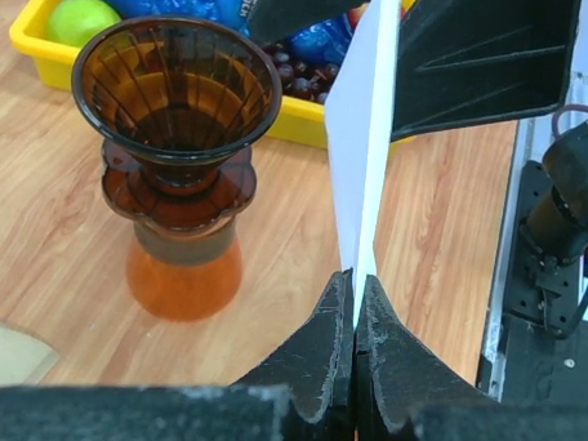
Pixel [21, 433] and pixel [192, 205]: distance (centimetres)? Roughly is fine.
about 32 cm

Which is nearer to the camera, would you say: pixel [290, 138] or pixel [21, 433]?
pixel [21, 433]

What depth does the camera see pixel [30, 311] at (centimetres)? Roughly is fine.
about 43 cm

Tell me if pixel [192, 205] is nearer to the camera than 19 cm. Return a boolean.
false

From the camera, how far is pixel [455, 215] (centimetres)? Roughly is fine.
about 55 cm

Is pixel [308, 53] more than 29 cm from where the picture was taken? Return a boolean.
true

